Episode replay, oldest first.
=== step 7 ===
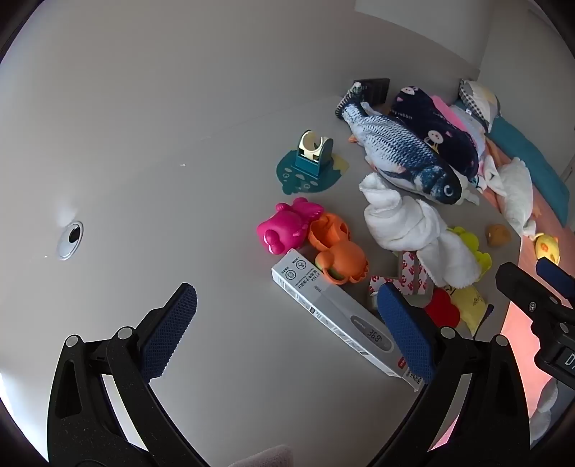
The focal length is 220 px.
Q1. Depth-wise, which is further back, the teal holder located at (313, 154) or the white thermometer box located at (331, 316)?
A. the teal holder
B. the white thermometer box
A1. A

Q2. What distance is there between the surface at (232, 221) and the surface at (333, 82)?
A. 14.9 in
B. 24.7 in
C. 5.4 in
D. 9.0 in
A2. A

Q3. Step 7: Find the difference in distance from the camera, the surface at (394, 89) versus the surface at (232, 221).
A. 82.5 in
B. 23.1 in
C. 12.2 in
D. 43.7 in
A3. C

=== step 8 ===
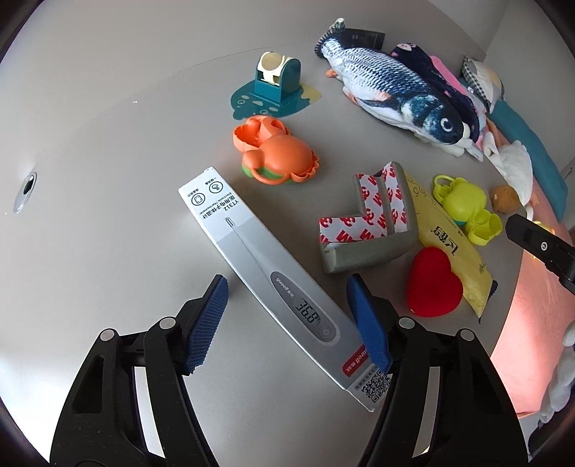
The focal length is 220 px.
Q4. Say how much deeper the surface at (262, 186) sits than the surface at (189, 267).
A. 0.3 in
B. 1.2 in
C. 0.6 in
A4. B

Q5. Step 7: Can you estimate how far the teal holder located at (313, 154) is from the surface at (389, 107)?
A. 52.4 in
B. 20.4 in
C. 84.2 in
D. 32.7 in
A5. B

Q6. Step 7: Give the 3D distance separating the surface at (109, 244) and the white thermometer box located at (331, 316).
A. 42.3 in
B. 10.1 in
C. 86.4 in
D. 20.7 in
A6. B

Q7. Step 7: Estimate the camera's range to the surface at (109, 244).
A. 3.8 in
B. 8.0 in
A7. B

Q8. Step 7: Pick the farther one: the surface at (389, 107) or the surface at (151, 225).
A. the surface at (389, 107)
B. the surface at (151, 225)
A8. A

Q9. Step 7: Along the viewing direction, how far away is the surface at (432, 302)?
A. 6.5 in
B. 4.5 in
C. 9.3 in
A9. A

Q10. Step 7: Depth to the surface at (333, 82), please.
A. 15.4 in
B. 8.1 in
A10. A

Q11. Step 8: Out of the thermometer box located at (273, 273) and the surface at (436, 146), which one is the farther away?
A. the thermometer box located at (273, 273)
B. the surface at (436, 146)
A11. B

